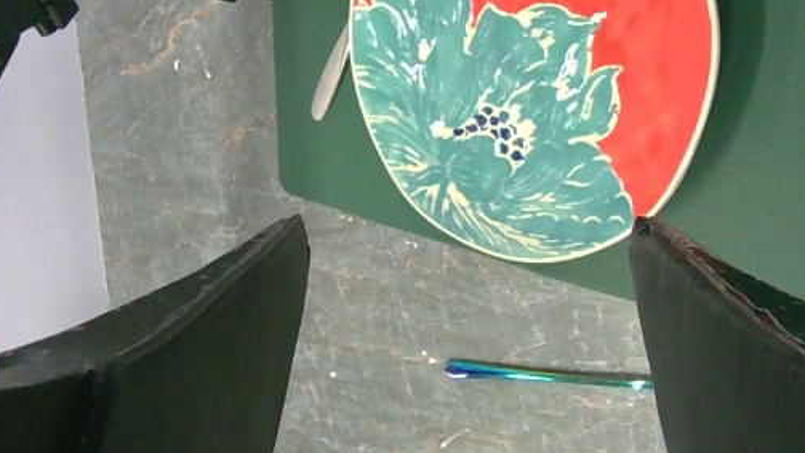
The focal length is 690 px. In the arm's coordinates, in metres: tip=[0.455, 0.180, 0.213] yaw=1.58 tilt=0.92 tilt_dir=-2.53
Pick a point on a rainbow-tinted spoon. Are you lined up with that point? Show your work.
Rainbow-tinted spoon: pixel (461, 368)
Going straight down, the gripper lands at: (741, 131)
Error right in the image ≈ -0.166 m
Error up in the image ≈ -0.166 m
Image right, in the arm's axes = (cos(yaw), sin(yaw)) = (cos(1.58), sin(1.58)) = (-0.009, 1.000)
Image up, in the arm's axes = (-sin(yaw), cos(yaw)) = (-1.000, -0.009)
Move = error right × image right + error up × image up = -0.166 × (-0.009, 1.000) + (-0.166) × (-1.000, -0.009) = (0.167, -0.165) m
New position = tip + move = (0.455, 0.180) + (0.167, -0.165) = (0.622, 0.015) m
Length of the move = √(0.167² + (-0.165)²) = 0.235 m
Lined up (within 0.02 m)? 0.235 ≥ 0.02, so no
